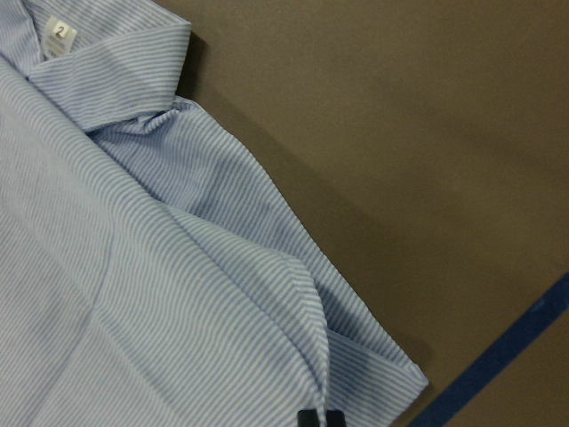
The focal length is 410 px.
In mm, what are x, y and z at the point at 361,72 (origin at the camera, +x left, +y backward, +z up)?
(-36, -195, 66)

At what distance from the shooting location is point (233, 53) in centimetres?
21.6

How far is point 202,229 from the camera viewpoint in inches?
7.58

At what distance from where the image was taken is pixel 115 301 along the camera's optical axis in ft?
0.700

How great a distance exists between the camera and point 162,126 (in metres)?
0.218

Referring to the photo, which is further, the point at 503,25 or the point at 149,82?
the point at 149,82

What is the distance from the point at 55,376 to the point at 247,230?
0.470 feet

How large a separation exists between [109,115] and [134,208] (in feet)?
0.203

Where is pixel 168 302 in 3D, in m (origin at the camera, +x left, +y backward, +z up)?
(0.054, -0.190, -0.042)

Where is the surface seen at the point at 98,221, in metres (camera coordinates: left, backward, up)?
(0.098, -0.216, -0.005)

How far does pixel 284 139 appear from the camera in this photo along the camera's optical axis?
20.6cm

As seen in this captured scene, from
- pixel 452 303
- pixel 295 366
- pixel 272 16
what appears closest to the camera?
pixel 295 366

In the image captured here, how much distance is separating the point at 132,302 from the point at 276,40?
0.151 metres

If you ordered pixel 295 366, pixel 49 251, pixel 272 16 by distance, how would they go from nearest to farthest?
pixel 295 366, pixel 272 16, pixel 49 251

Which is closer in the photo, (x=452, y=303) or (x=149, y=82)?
(x=452, y=303)

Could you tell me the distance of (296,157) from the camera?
20.4 cm

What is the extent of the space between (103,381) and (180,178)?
0.383 feet

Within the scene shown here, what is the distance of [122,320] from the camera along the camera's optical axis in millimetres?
211

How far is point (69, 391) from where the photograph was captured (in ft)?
0.753

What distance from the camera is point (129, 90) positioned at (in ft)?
0.718

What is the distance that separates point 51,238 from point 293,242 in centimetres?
14.5

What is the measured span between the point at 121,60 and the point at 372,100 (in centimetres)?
13.5

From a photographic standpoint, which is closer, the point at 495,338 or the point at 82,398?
the point at 495,338
